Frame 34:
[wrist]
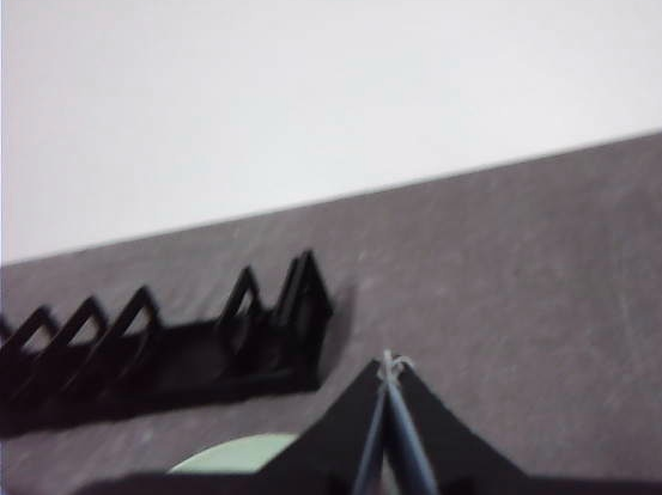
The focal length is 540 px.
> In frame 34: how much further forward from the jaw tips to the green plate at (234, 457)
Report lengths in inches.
Around 7.9 inches
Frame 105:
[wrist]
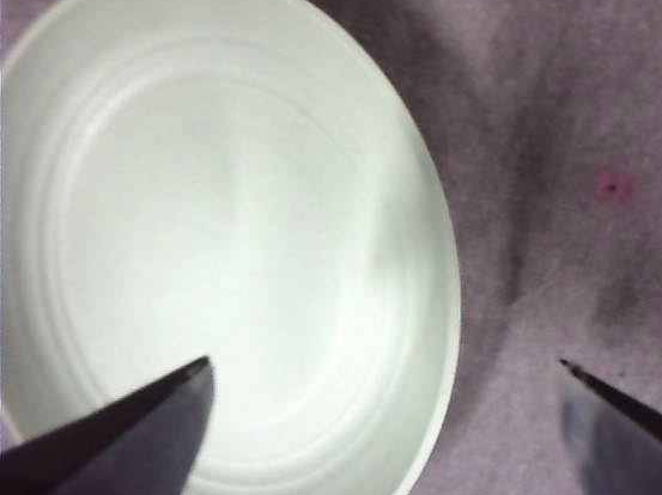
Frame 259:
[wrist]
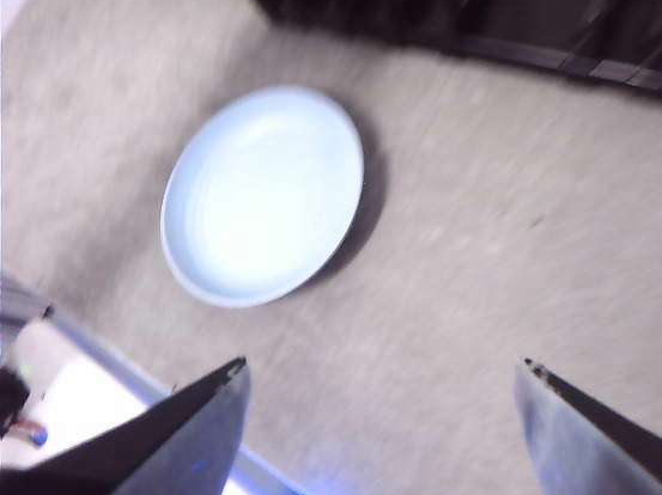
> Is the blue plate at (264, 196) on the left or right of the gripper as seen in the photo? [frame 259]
Left
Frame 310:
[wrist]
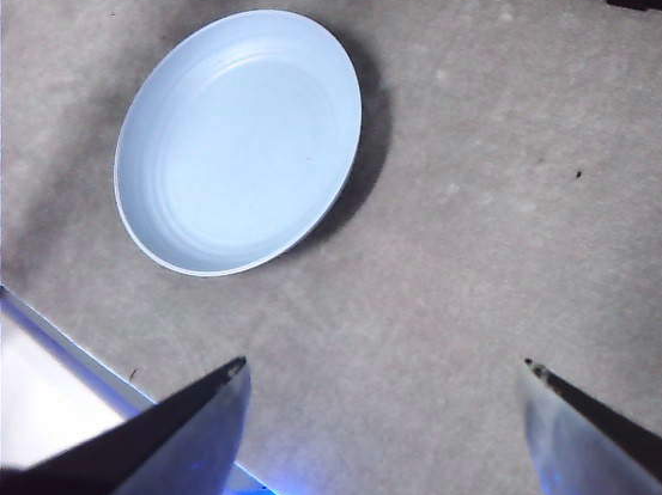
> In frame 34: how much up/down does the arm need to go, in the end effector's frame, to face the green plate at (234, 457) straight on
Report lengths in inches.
Down by 7.8 inches
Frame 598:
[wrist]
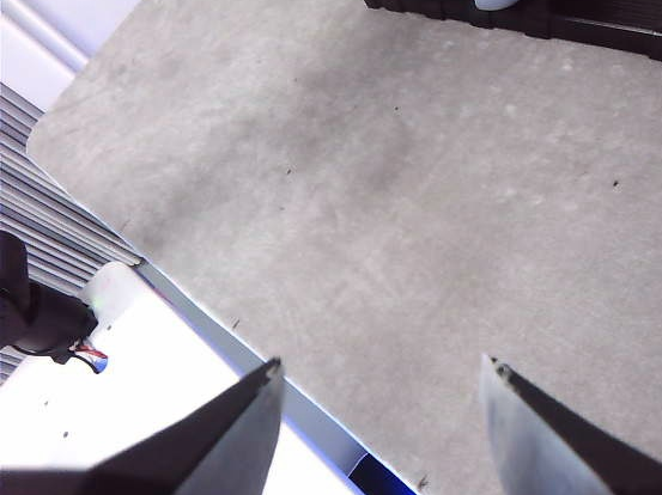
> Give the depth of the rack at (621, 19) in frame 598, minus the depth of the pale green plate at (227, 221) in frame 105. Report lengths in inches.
9.1 inches
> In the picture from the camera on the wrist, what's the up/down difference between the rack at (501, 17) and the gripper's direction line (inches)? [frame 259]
Up by 4.1 inches
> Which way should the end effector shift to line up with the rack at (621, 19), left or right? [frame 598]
Right
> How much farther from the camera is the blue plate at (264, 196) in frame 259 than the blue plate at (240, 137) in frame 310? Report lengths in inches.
3.3 inches
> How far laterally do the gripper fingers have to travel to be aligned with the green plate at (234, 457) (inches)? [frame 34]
Left by 4.5 inches
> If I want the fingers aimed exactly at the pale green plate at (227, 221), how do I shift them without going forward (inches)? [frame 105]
Left by 2.3 inches, up by 0.7 inches
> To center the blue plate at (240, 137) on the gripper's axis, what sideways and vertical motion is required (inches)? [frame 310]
Left by 4.4 inches, up by 0.7 inches
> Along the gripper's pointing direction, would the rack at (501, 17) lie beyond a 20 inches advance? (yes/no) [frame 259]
No
